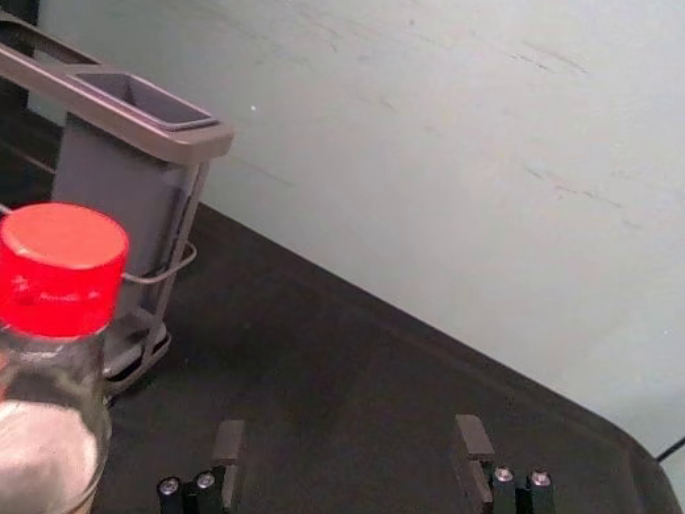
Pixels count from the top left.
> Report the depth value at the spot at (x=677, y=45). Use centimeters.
64.5
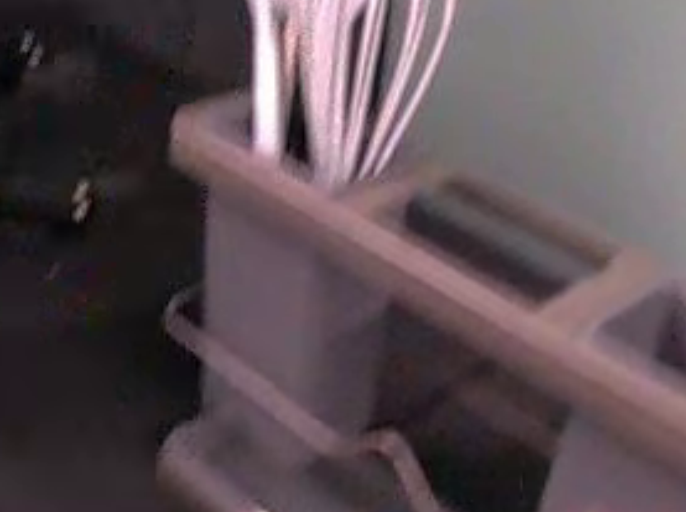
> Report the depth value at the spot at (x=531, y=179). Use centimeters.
94.7
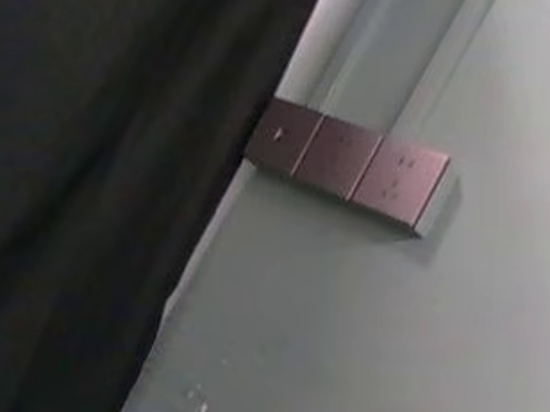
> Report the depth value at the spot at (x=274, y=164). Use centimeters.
87.5
